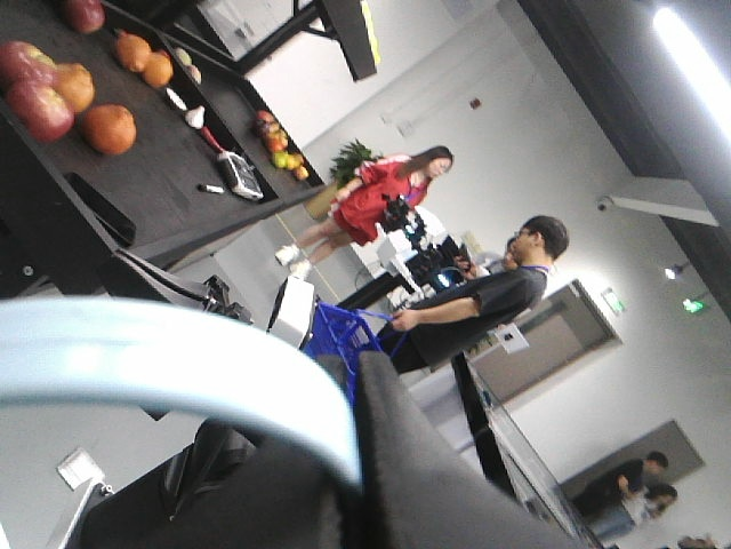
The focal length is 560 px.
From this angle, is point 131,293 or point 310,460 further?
point 131,293

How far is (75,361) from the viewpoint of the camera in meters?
0.061

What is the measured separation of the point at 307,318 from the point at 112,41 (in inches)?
62.45

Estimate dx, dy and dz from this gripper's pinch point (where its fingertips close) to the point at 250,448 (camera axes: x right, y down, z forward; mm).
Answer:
(-107, 178, 482)

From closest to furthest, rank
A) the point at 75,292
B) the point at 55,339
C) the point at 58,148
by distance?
the point at 55,339 < the point at 75,292 < the point at 58,148

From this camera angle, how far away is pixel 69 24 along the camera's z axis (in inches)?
57.17

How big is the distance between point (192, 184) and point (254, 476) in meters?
1.518

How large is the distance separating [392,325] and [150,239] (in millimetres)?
1645

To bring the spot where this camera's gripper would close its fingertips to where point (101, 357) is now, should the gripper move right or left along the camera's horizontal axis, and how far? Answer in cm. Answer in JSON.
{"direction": "left", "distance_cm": 2.8}

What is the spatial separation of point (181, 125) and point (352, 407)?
1797mm

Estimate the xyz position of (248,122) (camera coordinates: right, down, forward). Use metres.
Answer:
(-0.513, -0.647, 2.811)

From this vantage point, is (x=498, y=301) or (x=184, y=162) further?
(x=498, y=301)

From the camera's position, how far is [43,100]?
2.943 feet

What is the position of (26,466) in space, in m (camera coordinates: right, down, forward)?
(-0.829, 0.543, 1.454)

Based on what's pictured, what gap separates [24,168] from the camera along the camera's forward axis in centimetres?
80.9

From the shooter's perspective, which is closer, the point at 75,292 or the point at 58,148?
the point at 75,292

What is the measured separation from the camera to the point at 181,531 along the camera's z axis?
0.061m

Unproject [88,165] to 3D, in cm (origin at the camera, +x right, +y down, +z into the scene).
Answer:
(-49.9, -16.7, 107.7)

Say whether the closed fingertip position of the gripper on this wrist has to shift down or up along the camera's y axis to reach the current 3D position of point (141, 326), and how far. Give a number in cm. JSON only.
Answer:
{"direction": "up", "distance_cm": 2.1}

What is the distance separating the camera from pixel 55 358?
6.1cm

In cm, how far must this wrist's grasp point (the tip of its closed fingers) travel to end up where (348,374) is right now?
1.6

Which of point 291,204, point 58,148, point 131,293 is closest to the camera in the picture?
point 131,293

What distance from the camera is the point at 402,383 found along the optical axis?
0.102 metres

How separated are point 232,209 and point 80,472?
0.839m

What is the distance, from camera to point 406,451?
80 mm

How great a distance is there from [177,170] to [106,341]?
1.500m

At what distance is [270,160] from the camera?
2.732m
